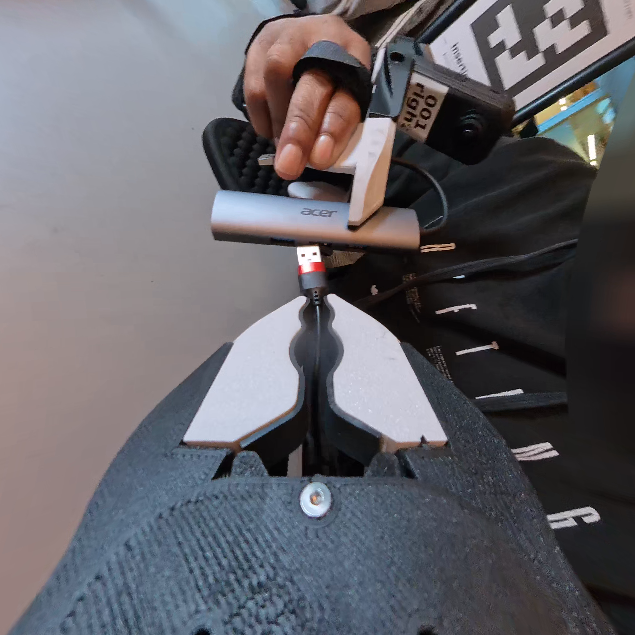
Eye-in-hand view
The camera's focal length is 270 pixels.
**Question:** Camera distance of the grey hub seen at (281, 220) (centimeters)?
**Answer:** Approx. 13.7cm

**Question:** Tell me the distance from the viewpoint to the spot at (182, 432). (in centimeters)
**Answer:** Approx. 6.5cm

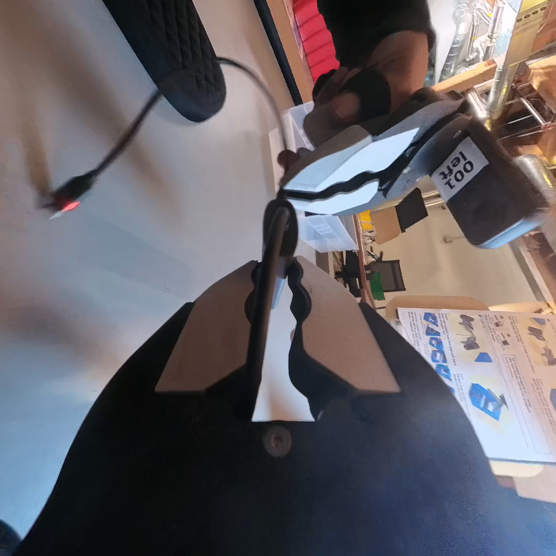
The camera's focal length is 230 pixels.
**Question:** Camera distance of the black ribbed cylinder seen at (180, 60) (centimeters)?
**Answer:** Approx. 21.3cm

**Question:** Tell me the distance from the viewpoint to the spot at (12, 435). (in centimeters)
**Answer:** Approx. 10.1cm

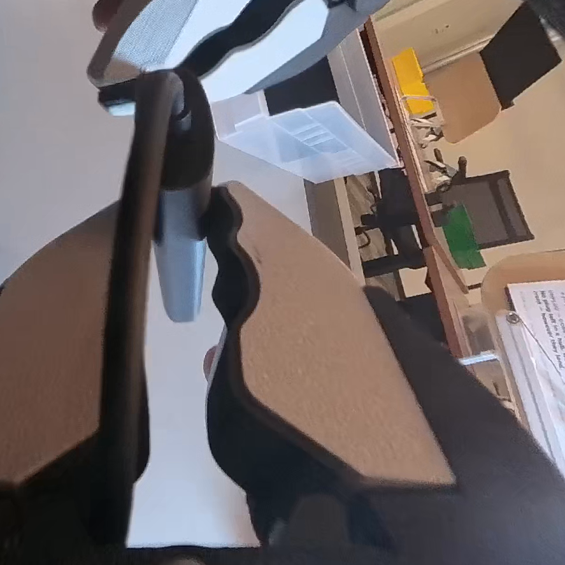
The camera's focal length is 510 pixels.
**Question:** Camera distance of the spot at (510, 204) (centimeters)?
**Answer:** Approx. 318.0cm

**Question:** Tell me the distance from the viewpoint to the spot at (420, 214). (in centimeters)
**Answer:** Approx. 190.9cm

